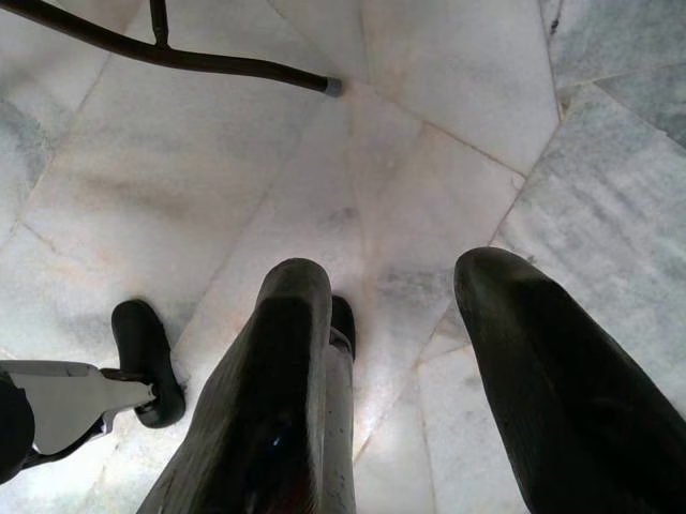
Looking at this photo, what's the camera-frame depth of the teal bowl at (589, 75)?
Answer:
I can't tell, because I don't see any teal bowl.
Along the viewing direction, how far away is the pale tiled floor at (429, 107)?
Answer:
Approx. 627 mm
